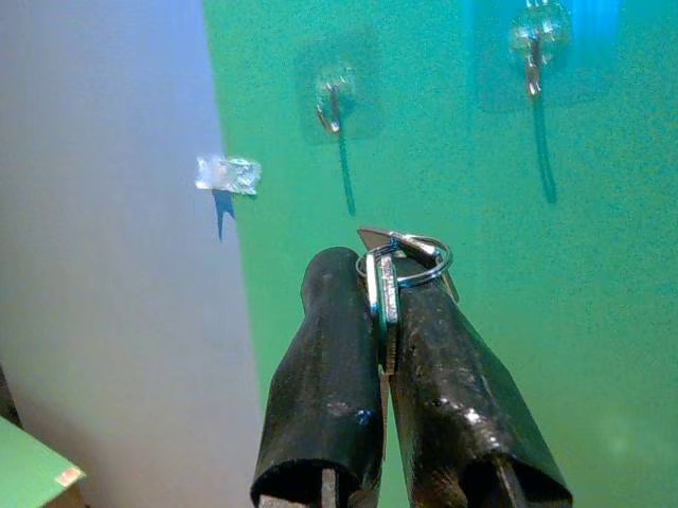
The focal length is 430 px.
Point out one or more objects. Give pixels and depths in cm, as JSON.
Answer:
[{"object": "keys", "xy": [384, 302], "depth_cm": 7.6}]

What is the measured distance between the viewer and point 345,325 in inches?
2.72

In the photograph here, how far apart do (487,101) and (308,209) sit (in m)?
0.13

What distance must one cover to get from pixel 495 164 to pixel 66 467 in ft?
2.34

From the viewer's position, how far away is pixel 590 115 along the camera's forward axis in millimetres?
182

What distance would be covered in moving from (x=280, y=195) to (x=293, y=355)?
0.23 meters

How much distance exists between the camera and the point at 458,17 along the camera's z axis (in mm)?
203

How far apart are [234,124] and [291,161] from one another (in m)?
0.06

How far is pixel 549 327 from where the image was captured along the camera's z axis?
0.22 metres

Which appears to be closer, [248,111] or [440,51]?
[440,51]

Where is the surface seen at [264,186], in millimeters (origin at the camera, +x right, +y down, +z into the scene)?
(-52, -43, 298)

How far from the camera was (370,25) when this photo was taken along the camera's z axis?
0.742 ft

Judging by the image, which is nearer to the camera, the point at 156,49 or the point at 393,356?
the point at 393,356

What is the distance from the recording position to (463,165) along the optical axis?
21.8cm

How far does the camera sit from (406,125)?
22.9 centimetres

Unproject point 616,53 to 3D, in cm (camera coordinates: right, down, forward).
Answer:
(11.1, -7.9, 17.2)

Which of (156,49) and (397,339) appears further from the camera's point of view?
(156,49)

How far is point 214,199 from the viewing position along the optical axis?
0.34 meters
